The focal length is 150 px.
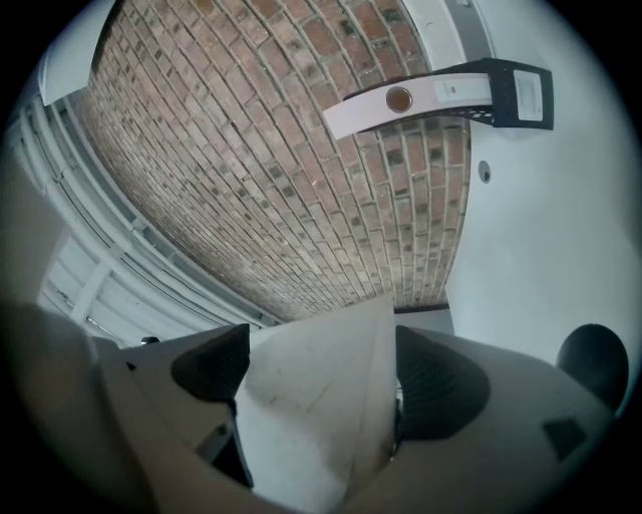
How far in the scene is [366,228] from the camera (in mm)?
552

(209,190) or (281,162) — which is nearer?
(281,162)

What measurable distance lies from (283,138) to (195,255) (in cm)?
114.1

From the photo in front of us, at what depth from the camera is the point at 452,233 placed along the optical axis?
47.6 cm

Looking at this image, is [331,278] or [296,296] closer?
[331,278]

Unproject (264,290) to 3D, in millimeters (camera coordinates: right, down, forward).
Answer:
(-463, 289, 1214)

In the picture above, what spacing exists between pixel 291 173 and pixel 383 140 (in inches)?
11.10

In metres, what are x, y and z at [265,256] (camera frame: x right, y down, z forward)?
(-0.302, 0.002, 0.817)

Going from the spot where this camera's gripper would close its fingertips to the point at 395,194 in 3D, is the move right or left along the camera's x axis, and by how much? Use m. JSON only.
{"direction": "right", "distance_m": 0.245}

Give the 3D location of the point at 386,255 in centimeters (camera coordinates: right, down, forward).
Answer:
(29.8, -0.3, 64.2)

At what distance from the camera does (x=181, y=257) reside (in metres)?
1.053

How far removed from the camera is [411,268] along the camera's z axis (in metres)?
0.680

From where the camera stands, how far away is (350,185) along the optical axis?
1.429 feet

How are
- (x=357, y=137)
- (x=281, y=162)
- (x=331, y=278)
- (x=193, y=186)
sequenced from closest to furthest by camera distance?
(x=357, y=137)
(x=281, y=162)
(x=193, y=186)
(x=331, y=278)

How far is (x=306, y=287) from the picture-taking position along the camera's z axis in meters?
1.021

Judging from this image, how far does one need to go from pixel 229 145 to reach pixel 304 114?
26.0 centimetres

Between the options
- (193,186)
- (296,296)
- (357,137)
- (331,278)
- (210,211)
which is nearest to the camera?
(357,137)

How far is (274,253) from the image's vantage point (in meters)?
0.779

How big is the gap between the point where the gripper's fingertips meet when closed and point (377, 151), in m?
0.439

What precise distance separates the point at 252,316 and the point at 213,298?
486 millimetres

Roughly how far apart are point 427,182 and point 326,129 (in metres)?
0.325

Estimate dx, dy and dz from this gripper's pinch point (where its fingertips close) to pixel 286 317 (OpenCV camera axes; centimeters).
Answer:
(-40.6, 71.4, 168.5)

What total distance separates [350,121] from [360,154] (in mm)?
268

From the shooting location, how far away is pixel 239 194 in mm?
523

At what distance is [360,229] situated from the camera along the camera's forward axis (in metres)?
0.562

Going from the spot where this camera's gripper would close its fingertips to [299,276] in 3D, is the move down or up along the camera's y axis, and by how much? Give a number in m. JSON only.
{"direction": "down", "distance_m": 0.073}

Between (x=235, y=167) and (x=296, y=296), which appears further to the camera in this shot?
(x=296, y=296)
